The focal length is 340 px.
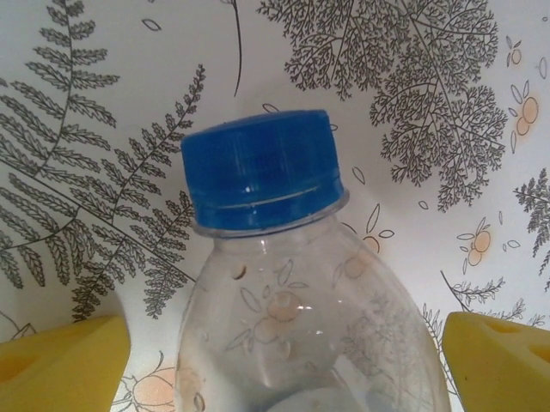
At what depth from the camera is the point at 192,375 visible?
9.8 centimetres

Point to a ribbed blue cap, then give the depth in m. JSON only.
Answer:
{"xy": [263, 172], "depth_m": 0.056}

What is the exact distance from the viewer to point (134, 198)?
0.292ft

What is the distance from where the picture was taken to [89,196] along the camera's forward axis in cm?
8.5

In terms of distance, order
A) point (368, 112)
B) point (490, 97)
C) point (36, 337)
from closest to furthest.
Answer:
point (36, 337), point (368, 112), point (490, 97)

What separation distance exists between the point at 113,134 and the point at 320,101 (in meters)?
0.060

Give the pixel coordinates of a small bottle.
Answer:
(291, 310)

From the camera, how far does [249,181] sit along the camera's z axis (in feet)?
0.187

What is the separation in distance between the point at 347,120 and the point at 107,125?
0.071 m

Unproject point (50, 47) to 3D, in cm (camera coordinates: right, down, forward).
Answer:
(-5.2, -3.7, 7.6)

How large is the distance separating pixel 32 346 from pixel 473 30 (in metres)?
0.166

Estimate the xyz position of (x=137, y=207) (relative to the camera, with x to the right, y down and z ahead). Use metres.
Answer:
(-0.038, 0.000, 0.090)

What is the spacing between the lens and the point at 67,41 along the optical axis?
0.077 m

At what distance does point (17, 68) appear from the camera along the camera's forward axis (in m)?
0.075

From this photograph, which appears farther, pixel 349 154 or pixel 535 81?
pixel 535 81

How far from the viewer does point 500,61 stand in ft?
0.428

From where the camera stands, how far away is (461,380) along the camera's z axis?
3.39 inches

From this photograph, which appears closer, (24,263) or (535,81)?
(24,263)

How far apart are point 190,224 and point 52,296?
0.039 metres
